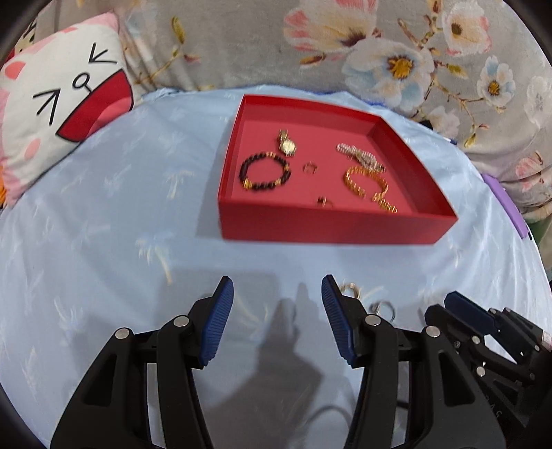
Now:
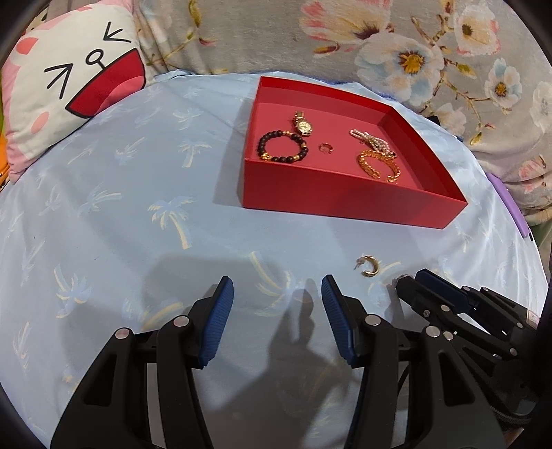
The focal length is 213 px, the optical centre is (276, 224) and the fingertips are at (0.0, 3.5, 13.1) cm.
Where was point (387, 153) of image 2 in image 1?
[375, 167]
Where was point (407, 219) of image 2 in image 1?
[394, 239]
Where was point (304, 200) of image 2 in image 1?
[285, 229]
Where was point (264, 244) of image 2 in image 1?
[244, 278]
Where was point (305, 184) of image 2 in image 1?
[286, 213]
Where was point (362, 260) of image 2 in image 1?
[343, 287]
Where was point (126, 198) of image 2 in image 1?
[114, 232]
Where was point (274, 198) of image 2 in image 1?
[254, 229]
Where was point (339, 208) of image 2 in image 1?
[321, 235]
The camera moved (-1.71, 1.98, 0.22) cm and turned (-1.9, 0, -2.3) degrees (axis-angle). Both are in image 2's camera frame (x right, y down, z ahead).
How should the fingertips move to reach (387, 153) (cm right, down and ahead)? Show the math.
Same point in image 1: (375, 167)
Lens distortion: too large to triangulate
Depth ~ 26.2 cm
Right of the camera ~ 15.9 cm
Down from the camera ~ -10.2 cm
From the fingertips = (right, down, depth) - fingertips = (15.9, -10.2, 26.2) - (0.0, 3.5, 13.1) = (15.9, -13.7, 13.1) cm
Between the fingers? no
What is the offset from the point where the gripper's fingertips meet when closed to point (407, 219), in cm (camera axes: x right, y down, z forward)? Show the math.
Same point in image 1: (394, 239)
Lens distortion: too large to triangulate
Depth ~ 18.7 cm
Right of the camera ~ 13.4 cm
Down from the camera ~ -0.5 cm
From the fingertips = (right, down, depth) - fingertips = (13.4, -0.5, 18.7) - (0.0, 3.5, 13.1) = (13.4, -4.0, 5.6) cm
Between the fingers? no
